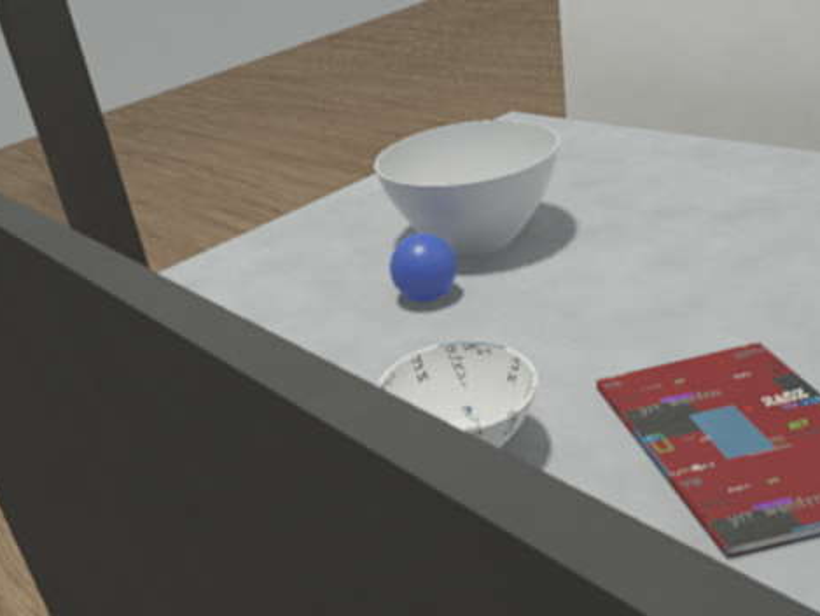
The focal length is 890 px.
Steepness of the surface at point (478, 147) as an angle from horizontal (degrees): 70 deg
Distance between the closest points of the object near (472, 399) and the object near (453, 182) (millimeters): 221 millimetres
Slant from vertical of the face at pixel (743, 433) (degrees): 90 deg
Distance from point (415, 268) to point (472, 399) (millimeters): 189 millimetres
